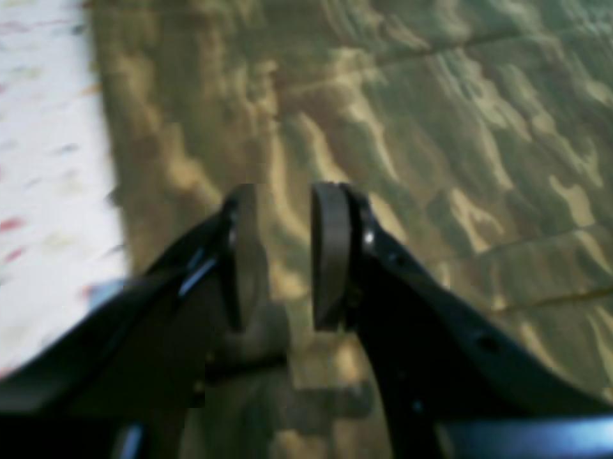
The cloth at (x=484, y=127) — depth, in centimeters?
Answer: 23.9 cm
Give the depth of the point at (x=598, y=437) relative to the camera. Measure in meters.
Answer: 0.041 m
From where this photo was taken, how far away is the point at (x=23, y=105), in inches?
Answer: 8.1 in
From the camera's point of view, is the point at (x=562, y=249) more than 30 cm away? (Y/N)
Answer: N
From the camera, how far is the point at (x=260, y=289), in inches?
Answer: 7.3 in
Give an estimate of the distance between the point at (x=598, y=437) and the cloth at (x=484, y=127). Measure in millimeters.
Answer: 235 mm
